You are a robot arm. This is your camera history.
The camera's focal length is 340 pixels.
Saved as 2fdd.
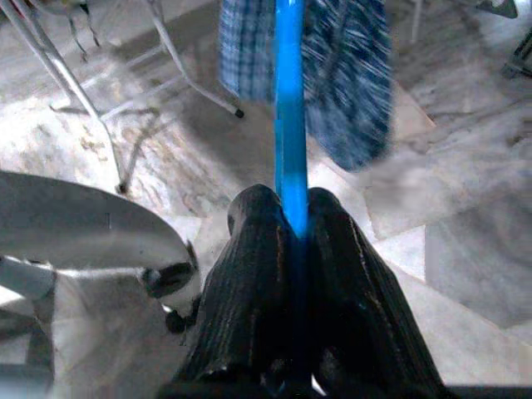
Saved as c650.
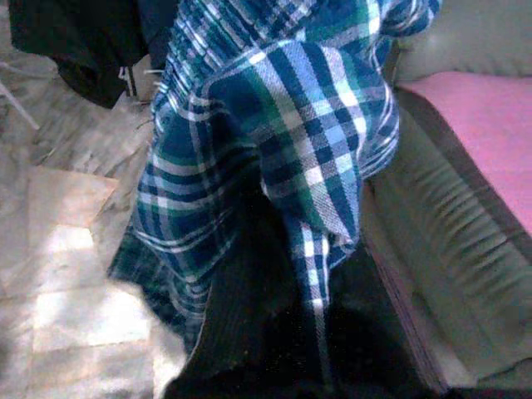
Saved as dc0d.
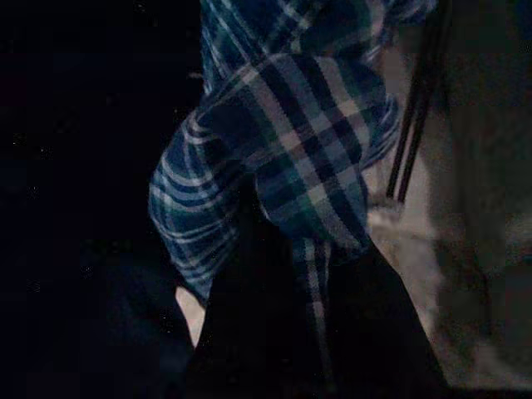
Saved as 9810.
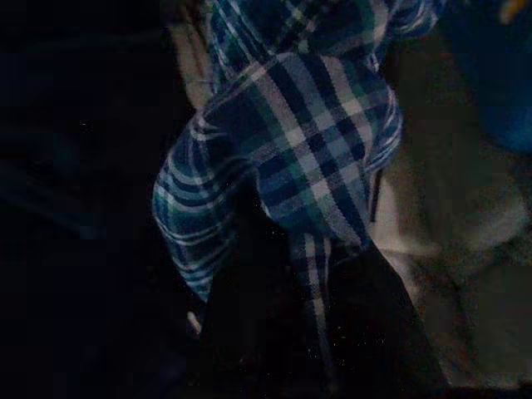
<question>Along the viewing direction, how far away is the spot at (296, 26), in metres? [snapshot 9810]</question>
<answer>0.067</answer>
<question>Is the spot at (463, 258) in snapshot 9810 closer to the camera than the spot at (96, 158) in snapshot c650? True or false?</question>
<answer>true</answer>
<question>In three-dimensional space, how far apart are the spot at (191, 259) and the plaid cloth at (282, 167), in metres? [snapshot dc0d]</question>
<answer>0.057</answer>
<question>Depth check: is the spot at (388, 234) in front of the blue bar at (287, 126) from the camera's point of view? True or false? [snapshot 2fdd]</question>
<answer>false</answer>
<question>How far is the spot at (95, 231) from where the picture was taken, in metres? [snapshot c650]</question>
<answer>0.932</answer>
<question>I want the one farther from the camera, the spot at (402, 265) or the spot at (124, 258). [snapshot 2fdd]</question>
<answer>spot at (402, 265)</answer>
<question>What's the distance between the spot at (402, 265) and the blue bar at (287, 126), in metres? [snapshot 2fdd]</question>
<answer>0.825</answer>
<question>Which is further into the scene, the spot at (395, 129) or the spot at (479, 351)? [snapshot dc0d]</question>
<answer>spot at (479, 351)</answer>
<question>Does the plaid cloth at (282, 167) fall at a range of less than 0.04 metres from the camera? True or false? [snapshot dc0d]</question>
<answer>false</answer>
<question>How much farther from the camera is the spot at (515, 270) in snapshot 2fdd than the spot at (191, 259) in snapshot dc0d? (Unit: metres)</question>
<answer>0.684</answer>
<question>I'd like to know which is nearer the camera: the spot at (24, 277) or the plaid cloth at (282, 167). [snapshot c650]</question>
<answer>plaid cloth at (282, 167)</answer>
